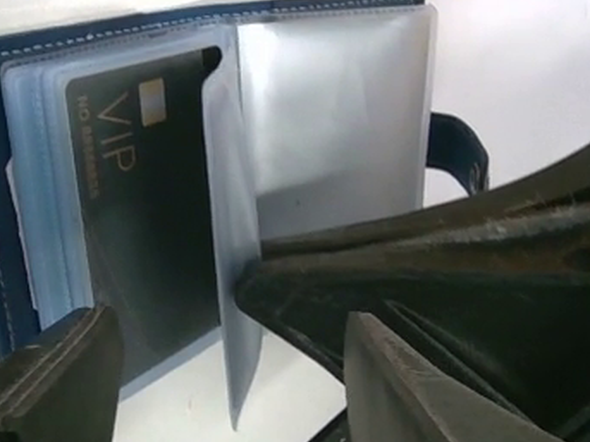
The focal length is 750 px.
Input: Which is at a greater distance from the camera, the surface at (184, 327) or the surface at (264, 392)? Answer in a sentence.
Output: Of the surface at (184, 327) and the surface at (264, 392), the one with the larger depth is the surface at (264, 392).
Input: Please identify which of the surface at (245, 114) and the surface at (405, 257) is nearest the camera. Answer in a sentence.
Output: Checking the surface at (245, 114) against the surface at (405, 257), the one with less depth is the surface at (405, 257).
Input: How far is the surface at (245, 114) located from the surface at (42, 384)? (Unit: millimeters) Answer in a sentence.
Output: The 3D distance between the surface at (245, 114) and the surface at (42, 384) comes to 135 mm.
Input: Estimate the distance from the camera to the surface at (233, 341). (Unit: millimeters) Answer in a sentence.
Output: By my estimate, the surface at (233, 341) is 204 mm from the camera.
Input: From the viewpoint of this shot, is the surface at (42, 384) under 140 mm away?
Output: Yes
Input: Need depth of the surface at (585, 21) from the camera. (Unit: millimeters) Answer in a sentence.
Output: The surface at (585, 21) has a depth from the camera of 474 mm.
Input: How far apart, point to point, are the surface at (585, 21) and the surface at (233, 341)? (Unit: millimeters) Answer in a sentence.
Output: From the surface at (585, 21) to the surface at (233, 341) it is 368 mm.
